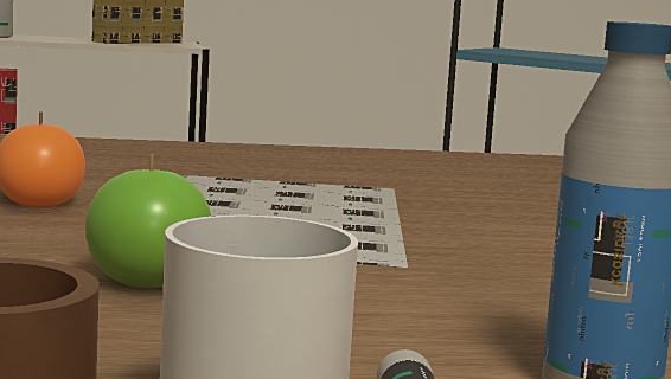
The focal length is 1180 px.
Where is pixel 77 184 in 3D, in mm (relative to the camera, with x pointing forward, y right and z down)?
(922, -203, -4)

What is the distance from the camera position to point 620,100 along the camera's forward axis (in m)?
0.55

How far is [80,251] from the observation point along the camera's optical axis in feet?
2.62

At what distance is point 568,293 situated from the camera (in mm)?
568

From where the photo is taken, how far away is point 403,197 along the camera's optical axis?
3.513ft

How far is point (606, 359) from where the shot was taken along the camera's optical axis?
0.56 metres

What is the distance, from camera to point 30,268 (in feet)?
1.89

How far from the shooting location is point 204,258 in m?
0.46

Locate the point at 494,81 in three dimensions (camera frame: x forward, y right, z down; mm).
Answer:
(1935, 258, -176)

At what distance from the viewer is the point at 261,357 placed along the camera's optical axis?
1.521 feet

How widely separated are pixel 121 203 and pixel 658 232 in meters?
0.31
